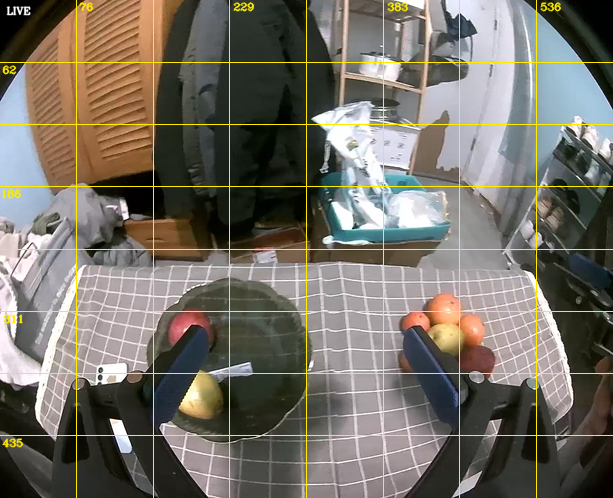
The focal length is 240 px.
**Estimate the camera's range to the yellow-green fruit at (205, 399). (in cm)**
22.9cm

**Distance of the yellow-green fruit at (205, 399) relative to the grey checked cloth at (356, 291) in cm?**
28.9cm

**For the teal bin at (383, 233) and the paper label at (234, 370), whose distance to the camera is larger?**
the teal bin

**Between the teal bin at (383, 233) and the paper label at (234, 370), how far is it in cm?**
45.4cm

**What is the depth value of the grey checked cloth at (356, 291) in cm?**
39.3cm

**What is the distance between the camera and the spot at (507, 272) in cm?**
42.8cm

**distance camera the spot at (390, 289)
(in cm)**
40.6cm

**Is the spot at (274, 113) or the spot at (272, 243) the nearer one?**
the spot at (274, 113)

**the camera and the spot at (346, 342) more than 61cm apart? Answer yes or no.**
no

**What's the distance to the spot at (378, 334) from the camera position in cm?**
34.8cm

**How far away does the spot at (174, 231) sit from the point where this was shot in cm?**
77.1cm

